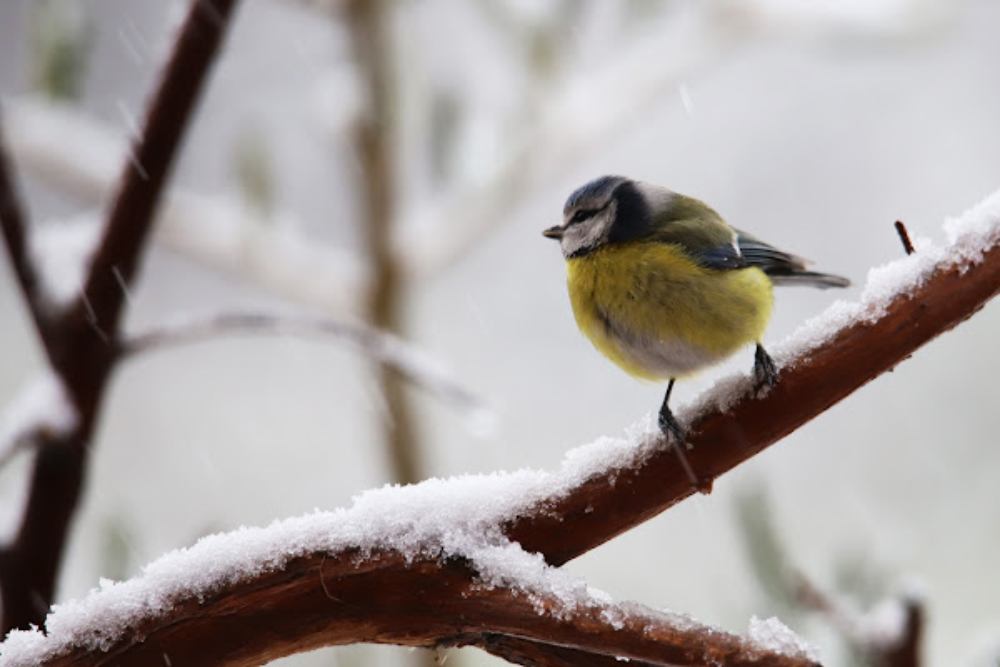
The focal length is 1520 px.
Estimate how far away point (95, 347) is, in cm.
65.7
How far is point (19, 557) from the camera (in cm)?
62.6
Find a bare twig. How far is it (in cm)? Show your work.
Position in the image: (315, 325)
Opposite edges: (122, 342), (485, 409)
Span in the image = √((485 − 122)² + (409 − 342)²) = 369 px
Physical span ≈ 17.0 cm
Distance from the camera = focal length × physical span ÷ span in the image = 1520 × 17.0 ÷ 369 = 70.0 cm
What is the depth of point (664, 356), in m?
0.783
